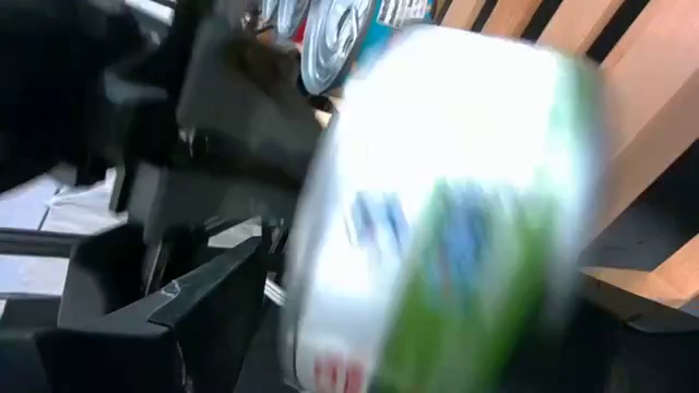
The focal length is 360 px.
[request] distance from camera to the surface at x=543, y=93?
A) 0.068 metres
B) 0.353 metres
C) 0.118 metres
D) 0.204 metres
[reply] A
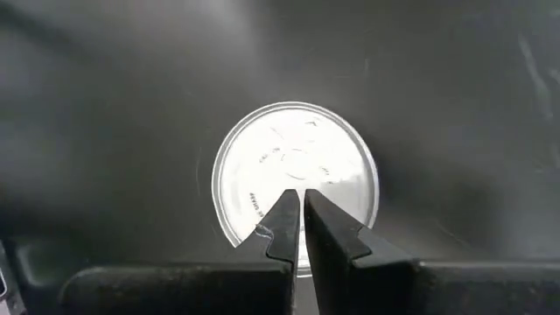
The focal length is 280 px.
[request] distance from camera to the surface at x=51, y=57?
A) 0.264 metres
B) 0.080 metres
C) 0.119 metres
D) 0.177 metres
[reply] A
